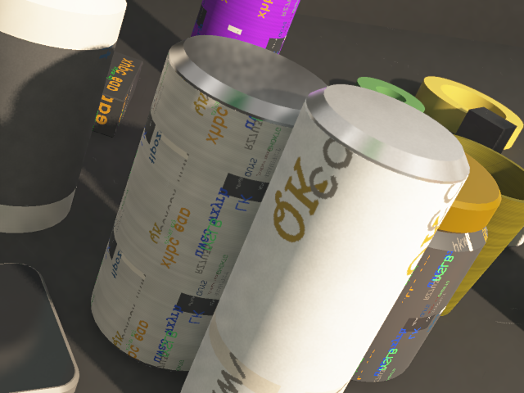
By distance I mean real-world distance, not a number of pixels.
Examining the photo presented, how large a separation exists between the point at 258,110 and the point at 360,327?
0.075 meters

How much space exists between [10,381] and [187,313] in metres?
0.065

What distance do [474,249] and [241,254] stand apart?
0.111 meters

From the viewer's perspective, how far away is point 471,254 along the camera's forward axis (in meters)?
0.288

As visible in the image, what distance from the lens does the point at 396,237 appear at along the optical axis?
0.196 meters

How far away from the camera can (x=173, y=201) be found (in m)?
0.243

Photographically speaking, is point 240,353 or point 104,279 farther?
point 104,279

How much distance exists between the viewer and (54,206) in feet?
1.074

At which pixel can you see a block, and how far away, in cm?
[486,128], 64.7 cm

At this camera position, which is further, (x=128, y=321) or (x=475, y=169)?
(x=475, y=169)

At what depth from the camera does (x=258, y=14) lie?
0.498 meters

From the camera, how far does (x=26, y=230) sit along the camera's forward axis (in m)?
0.323

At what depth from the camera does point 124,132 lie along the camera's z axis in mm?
446

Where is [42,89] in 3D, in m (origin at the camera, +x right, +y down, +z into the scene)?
(-0.090, -0.044, 0.286)

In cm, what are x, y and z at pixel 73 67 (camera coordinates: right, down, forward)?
(-7.8, -5.3, 28.7)

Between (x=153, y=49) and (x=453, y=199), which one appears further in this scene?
(x=153, y=49)

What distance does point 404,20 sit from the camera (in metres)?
1.064
